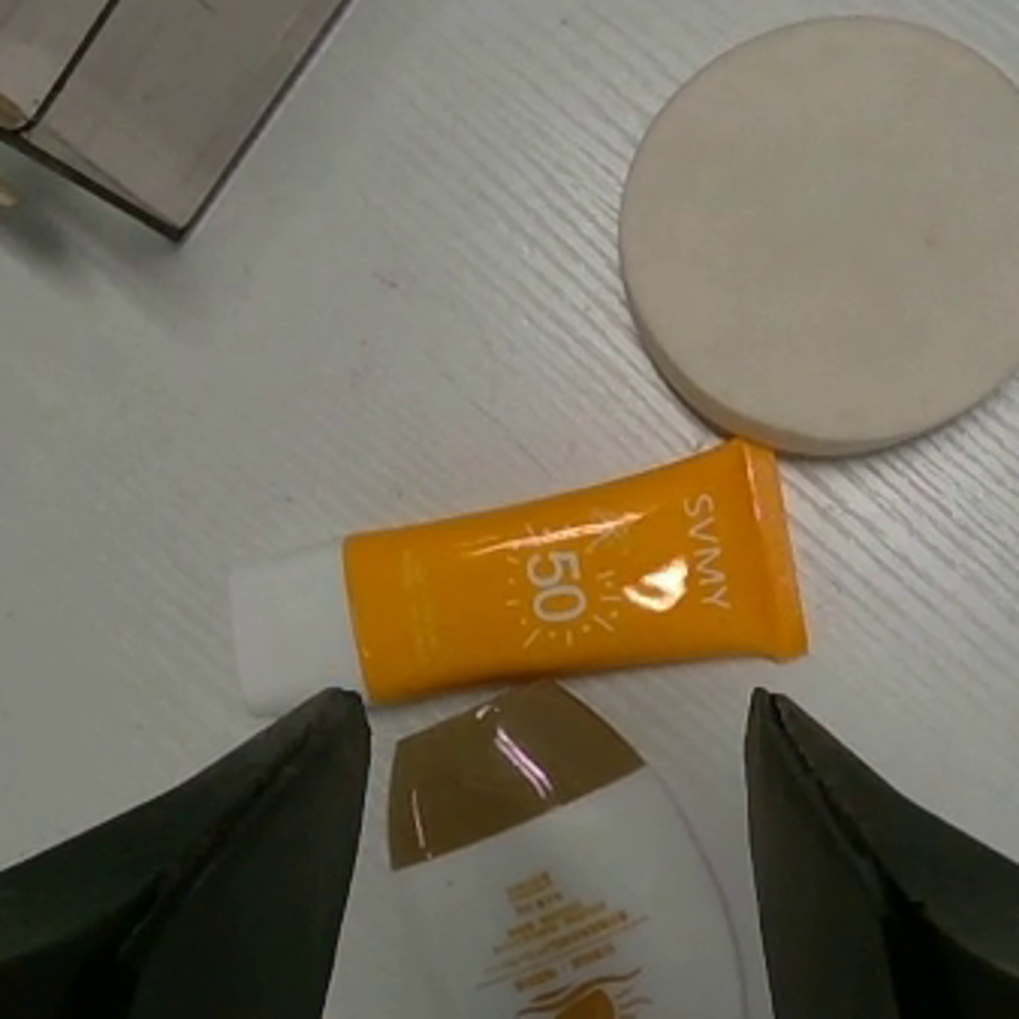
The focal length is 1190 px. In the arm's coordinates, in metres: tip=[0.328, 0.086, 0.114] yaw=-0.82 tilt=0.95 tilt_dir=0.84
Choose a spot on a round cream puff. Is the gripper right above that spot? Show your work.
Round cream puff: at (845, 227)
Spot straight below the gripper: (636, 696)
Gap right in the image ~ 0.044 m
Gap up in the image ~ 0.092 m
Image right, in the arm's axes = (cos(yaw), sin(yaw)) = (cos(-0.82), sin(-0.82)) = (0.682, -0.731)
Image up, in the arm's axes = (-sin(yaw), cos(yaw)) = (0.731, 0.682)
Move = gap right * image right + gap up * image up = 0.044 * (0.682, -0.731) + 0.092 * (0.731, 0.682) = (0.097, 0.031) m
Target = tip + move = (0.328, 0.086) + (0.097, 0.031) = (0.425, 0.117) m
Length of the move = sqrt(0.097**2 + 0.031**2) = 0.102 m
Lined up (within 0.02 m)? 0.102 >= 0.02, so no
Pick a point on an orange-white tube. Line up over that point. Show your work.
Orange-white tube: at (544, 589)
Spot straight below the gripper: (636, 696)
Gap right in the image ~ -0.016 m
Gap up in the image ~ 0.021 m
Image right, in the arm's axes = (cos(yaw), sin(yaw)) = (cos(-0.82), sin(-0.82)) = (0.682, -0.731)
Image up, in the arm's axes = (-sin(yaw), cos(yaw)) = (0.731, 0.682)
Move = gap right * image right + gap up * image up = -0.016 * (0.682, -0.731) + 0.021 * (0.731, 0.682) = (0.004, 0.026) m
Target = tip + move = (0.328, 0.086) + (0.004, 0.026) = (0.332, 0.112) m
Length of the move = sqrt(0.004**2 + 0.026**2) = 0.026 m
Lined up already (within 0.02 m)? 0.026 >= 0.02, so no
